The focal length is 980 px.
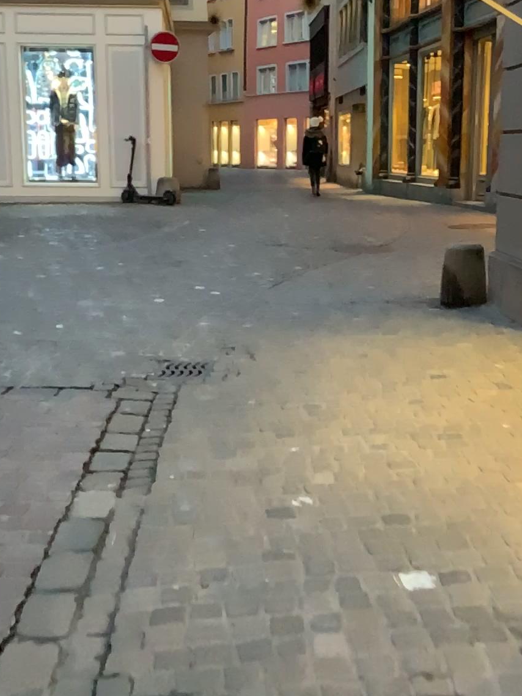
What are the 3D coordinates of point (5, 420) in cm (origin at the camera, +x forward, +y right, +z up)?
(419, -108, -30)

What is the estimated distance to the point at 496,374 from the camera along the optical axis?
471cm

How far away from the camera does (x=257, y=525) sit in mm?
3082

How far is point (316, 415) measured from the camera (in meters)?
4.18

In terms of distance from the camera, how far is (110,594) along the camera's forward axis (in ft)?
8.79

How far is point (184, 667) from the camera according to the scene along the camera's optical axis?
231 centimetres

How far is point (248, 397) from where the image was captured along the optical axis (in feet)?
14.7

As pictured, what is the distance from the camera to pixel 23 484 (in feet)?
11.4

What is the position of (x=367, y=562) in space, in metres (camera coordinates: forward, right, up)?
(2.79, 0.30, -0.60)

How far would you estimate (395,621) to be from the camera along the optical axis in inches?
96.9

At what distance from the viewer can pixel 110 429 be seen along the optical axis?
4.07 meters
